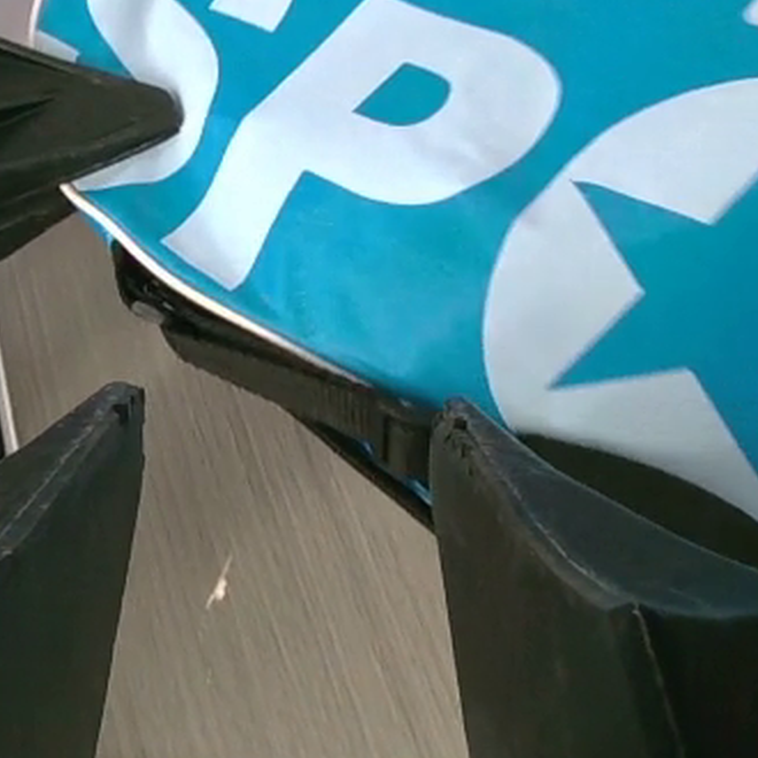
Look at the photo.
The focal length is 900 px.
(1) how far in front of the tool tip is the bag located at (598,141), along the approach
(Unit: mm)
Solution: Around 85 mm to go.
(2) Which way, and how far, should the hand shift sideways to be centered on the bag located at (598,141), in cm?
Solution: 7.4 cm right or so.
